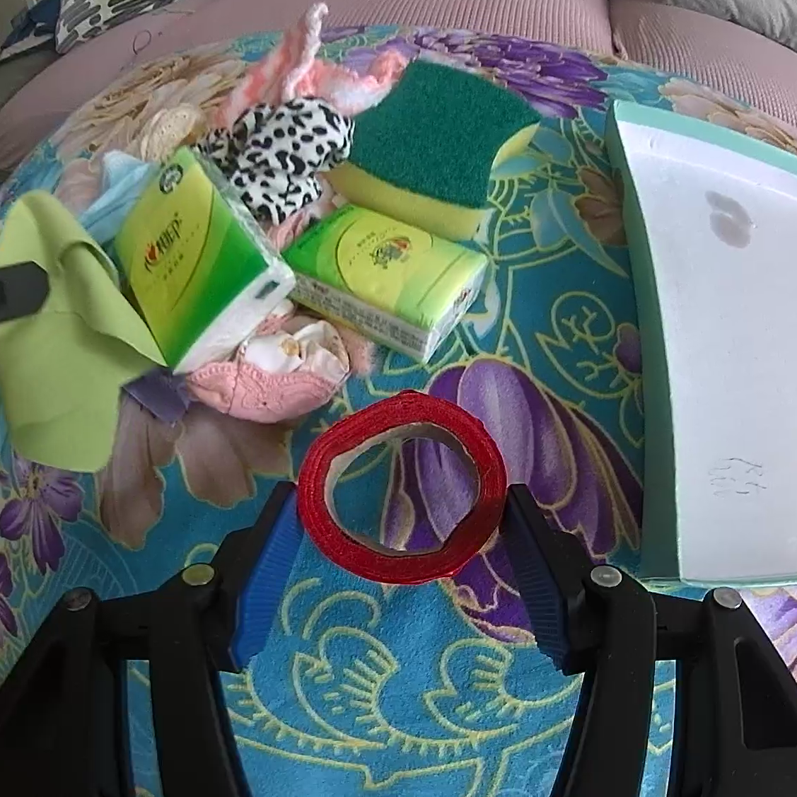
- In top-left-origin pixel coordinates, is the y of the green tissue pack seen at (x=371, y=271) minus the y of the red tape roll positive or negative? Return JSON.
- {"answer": "negative"}
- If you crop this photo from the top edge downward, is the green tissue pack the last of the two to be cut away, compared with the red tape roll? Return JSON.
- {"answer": "no"}
